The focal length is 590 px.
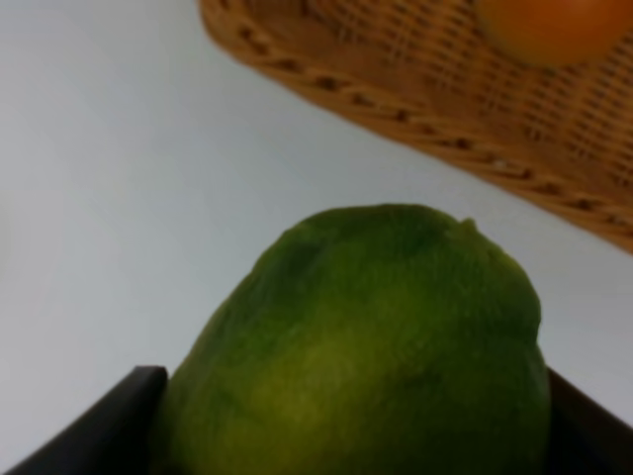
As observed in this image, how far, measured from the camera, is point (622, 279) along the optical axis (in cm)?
31.0

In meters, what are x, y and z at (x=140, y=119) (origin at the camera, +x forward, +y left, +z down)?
(0.267, 0.077, -0.054)

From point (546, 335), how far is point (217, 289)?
6.59 inches

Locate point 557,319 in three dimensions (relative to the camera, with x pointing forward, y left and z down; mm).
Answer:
(306, -123, 39)

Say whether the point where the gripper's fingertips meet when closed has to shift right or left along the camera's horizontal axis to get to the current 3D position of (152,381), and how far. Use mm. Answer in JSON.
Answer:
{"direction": "left", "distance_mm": 34}

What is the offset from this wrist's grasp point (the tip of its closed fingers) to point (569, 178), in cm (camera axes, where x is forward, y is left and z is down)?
(11.7, -9.5, -5.5)

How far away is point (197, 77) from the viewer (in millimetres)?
270

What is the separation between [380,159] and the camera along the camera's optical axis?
0.286 metres

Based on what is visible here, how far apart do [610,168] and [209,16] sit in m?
0.201

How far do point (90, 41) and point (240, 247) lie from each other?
11.1 cm

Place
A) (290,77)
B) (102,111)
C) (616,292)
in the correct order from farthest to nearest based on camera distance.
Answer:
(616,292) > (102,111) > (290,77)

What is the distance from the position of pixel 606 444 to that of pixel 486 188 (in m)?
0.222

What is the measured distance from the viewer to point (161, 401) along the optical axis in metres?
0.108

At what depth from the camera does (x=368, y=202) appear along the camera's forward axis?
286 millimetres

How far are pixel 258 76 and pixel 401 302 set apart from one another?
0.211 m

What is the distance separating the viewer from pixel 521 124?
0.280m

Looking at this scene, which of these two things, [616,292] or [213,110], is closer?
[213,110]

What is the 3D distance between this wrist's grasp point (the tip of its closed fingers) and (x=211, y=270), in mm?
166

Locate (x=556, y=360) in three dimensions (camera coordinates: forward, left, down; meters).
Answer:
(0.307, -0.123, 0.061)

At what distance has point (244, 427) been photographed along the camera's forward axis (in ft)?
0.270

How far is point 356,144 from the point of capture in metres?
0.283

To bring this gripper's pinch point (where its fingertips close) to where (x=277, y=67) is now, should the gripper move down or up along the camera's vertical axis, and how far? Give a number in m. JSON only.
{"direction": "up", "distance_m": 0.092}

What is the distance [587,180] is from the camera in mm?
249

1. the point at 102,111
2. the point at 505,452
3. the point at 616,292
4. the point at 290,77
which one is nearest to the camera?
the point at 505,452

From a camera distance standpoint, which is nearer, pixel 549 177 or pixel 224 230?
pixel 549 177

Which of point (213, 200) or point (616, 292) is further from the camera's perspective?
point (616, 292)

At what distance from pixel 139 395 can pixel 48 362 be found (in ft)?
0.616
